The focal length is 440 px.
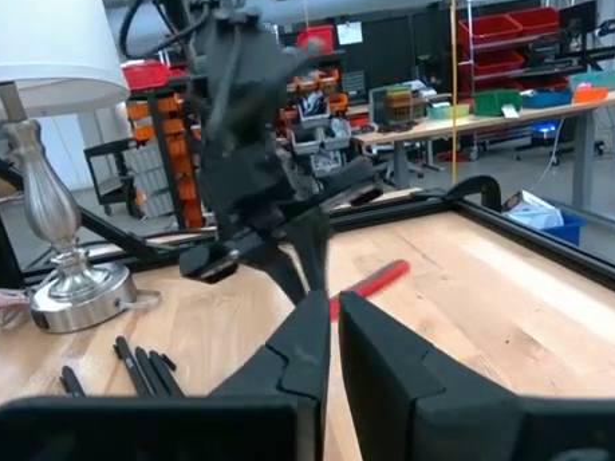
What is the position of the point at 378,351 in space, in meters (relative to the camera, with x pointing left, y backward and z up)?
(-0.012, -0.073, -0.020)

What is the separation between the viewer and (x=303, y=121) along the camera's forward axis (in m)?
2.127

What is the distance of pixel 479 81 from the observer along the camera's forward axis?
150.24 inches

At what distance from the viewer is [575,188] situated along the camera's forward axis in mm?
2753

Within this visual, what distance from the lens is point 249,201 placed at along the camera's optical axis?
325 mm

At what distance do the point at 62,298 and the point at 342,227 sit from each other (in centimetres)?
41.0

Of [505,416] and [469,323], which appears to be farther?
[469,323]

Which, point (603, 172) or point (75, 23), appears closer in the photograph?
point (75, 23)

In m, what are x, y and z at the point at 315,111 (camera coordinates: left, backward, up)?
(-0.036, -2.109, 0.574)

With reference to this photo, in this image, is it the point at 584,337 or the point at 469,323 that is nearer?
the point at 584,337

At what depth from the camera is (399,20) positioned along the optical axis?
419.8cm

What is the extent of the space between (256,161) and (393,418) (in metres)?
0.263

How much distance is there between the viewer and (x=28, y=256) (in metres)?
0.726

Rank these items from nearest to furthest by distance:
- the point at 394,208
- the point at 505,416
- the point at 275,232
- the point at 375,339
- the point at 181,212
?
1. the point at 505,416
2. the point at 375,339
3. the point at 275,232
4. the point at 394,208
5. the point at 181,212

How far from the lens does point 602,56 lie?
11.540 ft

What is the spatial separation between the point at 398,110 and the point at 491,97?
1.625ft

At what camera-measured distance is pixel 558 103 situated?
234.6 centimetres

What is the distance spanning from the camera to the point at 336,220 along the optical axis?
0.708 m

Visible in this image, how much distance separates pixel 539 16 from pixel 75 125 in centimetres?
450.2

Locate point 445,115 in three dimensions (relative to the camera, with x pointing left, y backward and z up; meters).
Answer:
(-0.772, -2.474, 0.644)

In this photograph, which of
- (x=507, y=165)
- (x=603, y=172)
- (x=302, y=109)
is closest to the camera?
(x=302, y=109)

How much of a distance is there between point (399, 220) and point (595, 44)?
3865 millimetres
